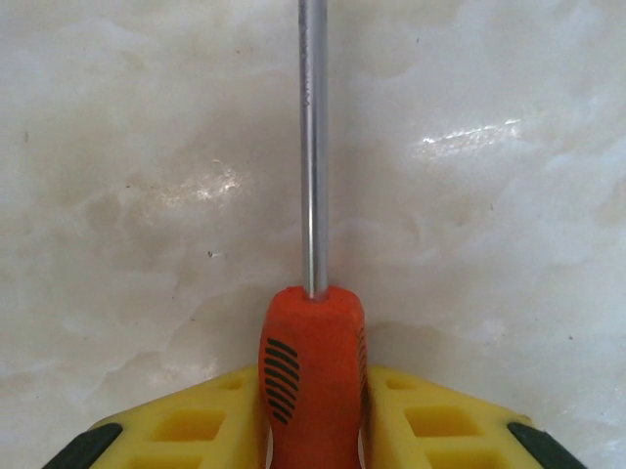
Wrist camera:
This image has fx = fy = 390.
Estimate the distance from the camera to point x=228, y=289. -> 3.6 in.
What depth does the camera see point x=341, y=176 at? -> 3.3 in.
Find the distance between point x=116, y=166 and the camera. -> 3.4 in.
What's the depth to point x=393, y=320? -> 3.5 in.
What's the depth to point x=308, y=168? -> 3.1 in.
